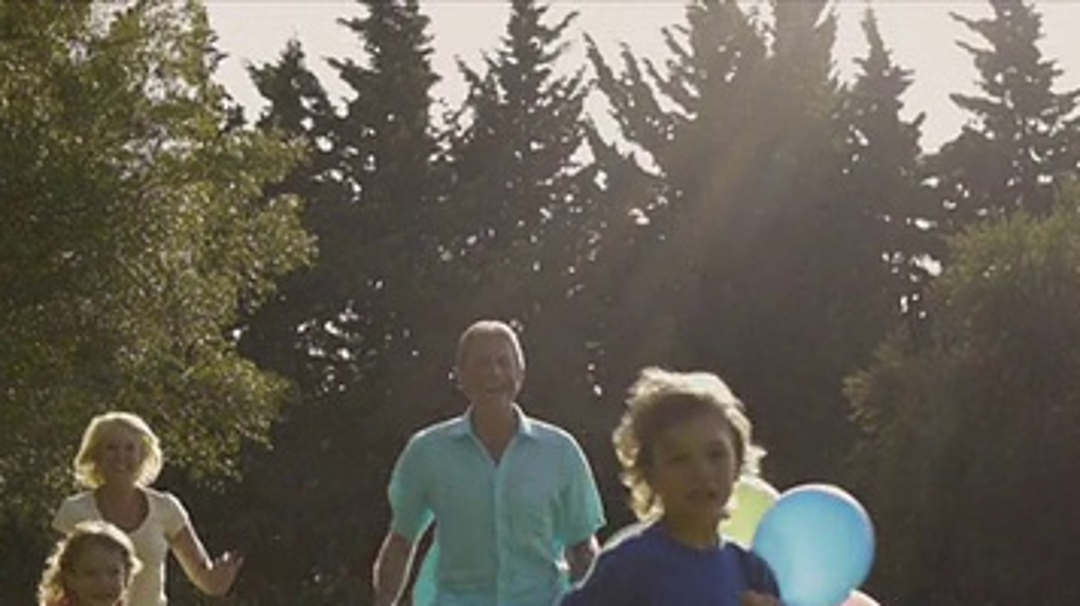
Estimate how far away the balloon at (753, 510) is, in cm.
842.2
